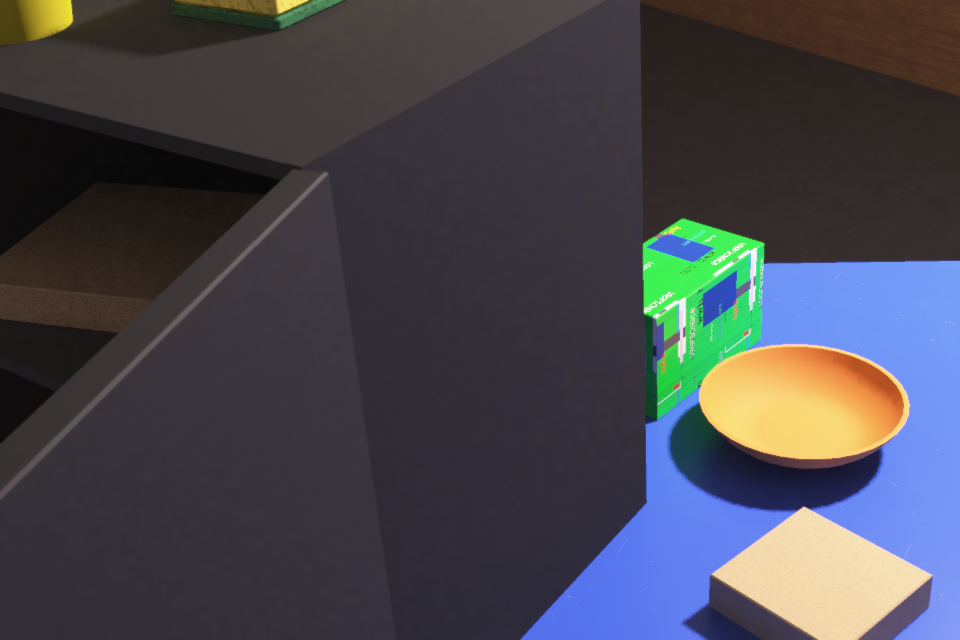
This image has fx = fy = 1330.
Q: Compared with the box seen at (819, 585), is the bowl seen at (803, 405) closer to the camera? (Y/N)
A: N
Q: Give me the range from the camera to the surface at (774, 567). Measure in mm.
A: 679
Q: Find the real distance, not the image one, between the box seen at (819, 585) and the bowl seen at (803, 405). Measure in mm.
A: 187
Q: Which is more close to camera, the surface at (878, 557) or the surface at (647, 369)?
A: surface at (878, 557)
